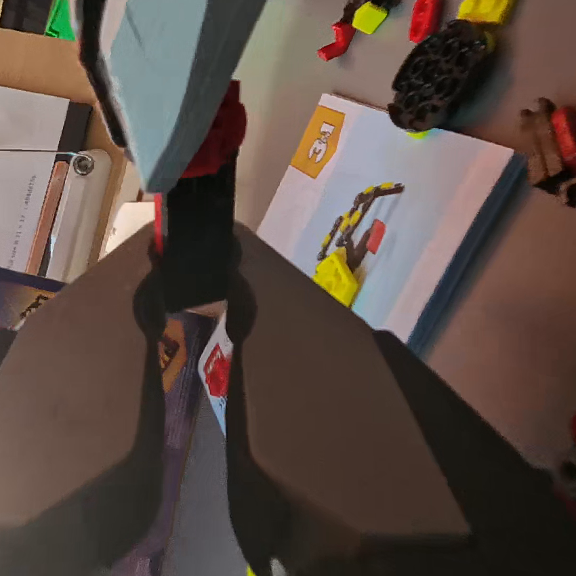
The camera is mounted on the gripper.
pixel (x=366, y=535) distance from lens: 7 centimeters
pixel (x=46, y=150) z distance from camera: 28 centimeters
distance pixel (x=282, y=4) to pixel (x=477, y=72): 17 centimeters
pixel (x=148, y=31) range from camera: 7 centimeters
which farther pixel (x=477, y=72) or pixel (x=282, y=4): pixel (x=282, y=4)
